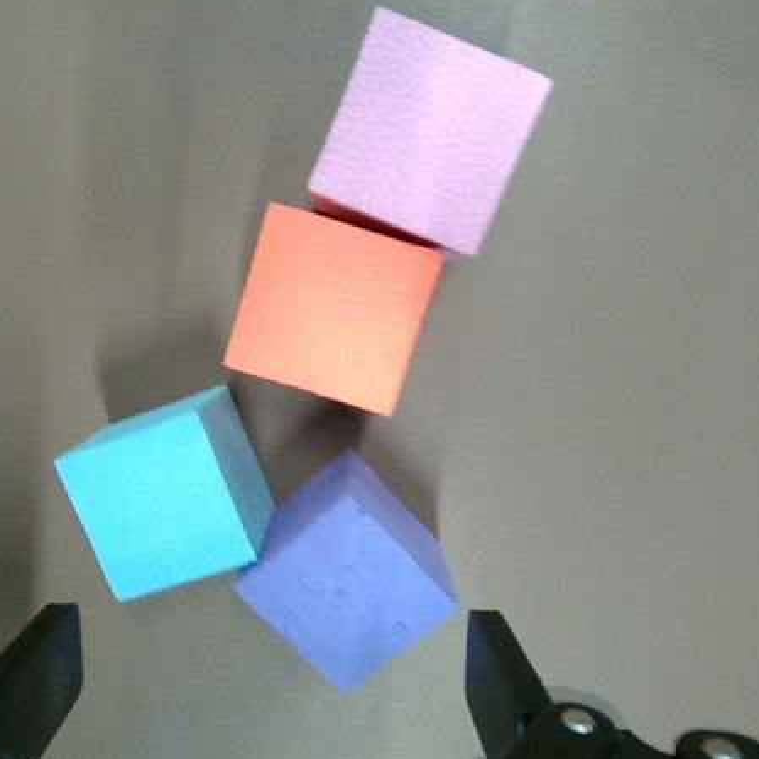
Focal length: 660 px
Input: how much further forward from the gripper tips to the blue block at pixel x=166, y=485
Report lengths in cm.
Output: Roughly 8.1 cm ahead of the tips.
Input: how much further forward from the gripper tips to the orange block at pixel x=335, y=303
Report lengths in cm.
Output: Roughly 7.0 cm ahead of the tips.
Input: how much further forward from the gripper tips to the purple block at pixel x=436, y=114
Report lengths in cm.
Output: Roughly 5.8 cm ahead of the tips.
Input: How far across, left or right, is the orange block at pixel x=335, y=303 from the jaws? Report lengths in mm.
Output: Probably 17 mm right.
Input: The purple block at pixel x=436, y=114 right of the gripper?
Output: Yes.
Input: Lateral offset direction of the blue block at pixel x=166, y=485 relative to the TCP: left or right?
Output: Should be left.
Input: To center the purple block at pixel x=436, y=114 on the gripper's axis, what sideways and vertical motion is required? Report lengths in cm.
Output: Move the gripper 4.9 cm right and 14.8 cm up.
